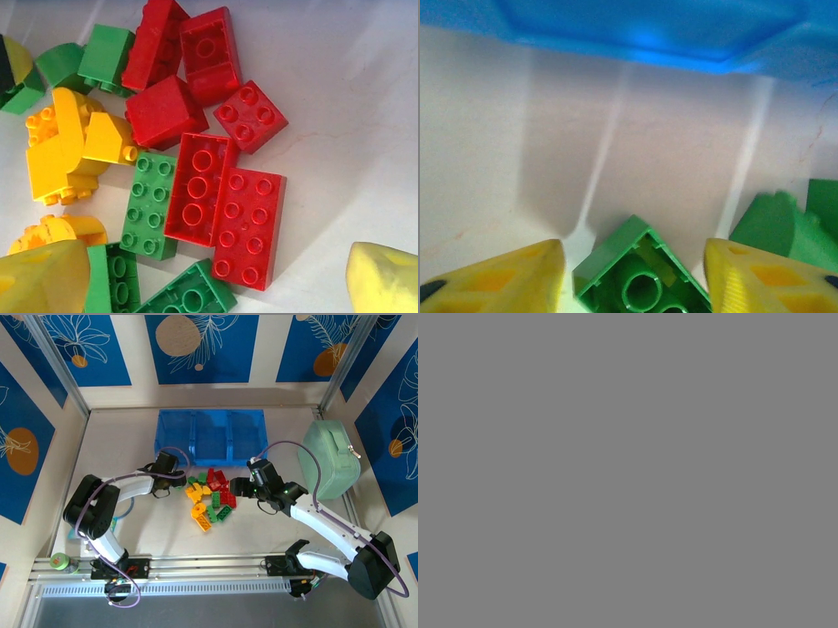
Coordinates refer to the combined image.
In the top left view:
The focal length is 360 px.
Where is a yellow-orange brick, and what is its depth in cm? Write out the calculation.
Pixel: (60, 231)
Edge pixels: (21, 235), (104, 227)
Size in the image = √((104 - 21)² + (235 - 227)²) = 83 px
Actual size ≈ 5.4 cm
Depth = focal length · actual size / size in the image = 360 · 5.4 / 83 = 23.4 cm
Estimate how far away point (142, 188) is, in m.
0.224
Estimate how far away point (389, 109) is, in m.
0.203
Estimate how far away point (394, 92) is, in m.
0.203
